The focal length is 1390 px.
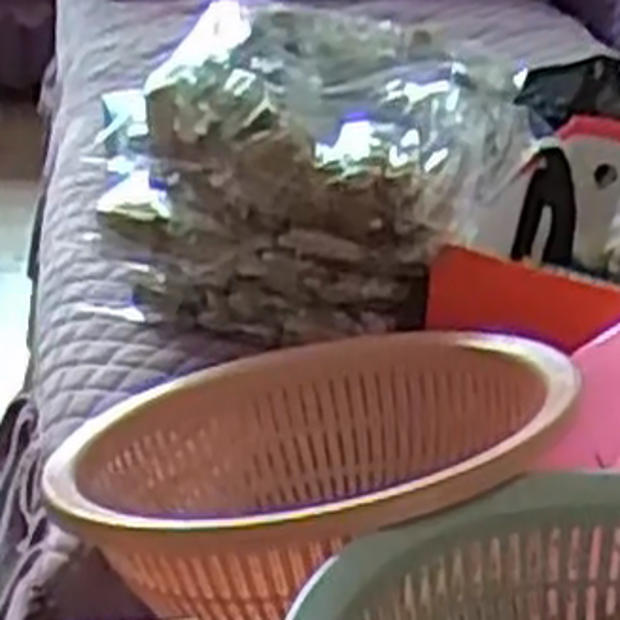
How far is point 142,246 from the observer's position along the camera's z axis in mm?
987

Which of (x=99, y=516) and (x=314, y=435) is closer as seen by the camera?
(x=99, y=516)

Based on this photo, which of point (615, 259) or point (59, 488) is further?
point (615, 259)

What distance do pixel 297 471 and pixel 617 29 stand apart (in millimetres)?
1082

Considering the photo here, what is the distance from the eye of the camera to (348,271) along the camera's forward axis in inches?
36.30

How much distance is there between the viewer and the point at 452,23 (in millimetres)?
1743

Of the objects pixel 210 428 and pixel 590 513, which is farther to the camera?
pixel 210 428

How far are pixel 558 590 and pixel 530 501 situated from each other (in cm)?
6.3

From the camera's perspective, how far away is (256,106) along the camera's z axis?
3.017ft

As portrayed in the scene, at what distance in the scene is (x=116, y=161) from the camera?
0.946m

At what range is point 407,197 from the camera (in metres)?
0.887

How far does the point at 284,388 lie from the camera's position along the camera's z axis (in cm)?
86.4

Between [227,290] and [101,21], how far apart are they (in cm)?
90.3

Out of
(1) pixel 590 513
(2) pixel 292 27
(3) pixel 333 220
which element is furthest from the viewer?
(2) pixel 292 27

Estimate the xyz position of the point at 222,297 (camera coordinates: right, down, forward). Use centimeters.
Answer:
(-6.2, -0.8, 97.8)

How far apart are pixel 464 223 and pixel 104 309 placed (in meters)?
0.313

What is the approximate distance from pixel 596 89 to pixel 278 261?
48.4 cm

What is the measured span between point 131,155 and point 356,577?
0.438 metres

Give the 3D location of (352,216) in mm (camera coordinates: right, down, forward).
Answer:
(27, -60, 896)

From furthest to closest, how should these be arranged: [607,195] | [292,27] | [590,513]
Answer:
1. [607,195]
2. [292,27]
3. [590,513]

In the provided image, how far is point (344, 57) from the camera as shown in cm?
100.1

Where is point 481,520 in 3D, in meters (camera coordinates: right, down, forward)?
(0.077, 0.095, 0.622)

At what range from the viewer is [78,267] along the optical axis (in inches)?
45.25
